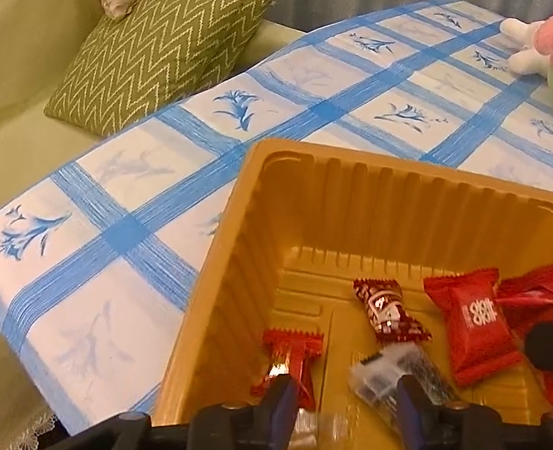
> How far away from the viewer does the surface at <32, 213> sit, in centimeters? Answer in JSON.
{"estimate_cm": 32.8}
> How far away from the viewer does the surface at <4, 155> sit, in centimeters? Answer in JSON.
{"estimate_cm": 90.1}
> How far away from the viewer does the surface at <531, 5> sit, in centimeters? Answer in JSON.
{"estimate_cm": 71.7}
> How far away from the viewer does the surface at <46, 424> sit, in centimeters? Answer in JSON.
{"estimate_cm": 81.2}
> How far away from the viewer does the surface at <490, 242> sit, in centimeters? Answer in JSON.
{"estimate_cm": 28.2}
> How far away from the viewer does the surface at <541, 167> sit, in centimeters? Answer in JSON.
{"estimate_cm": 39.5}
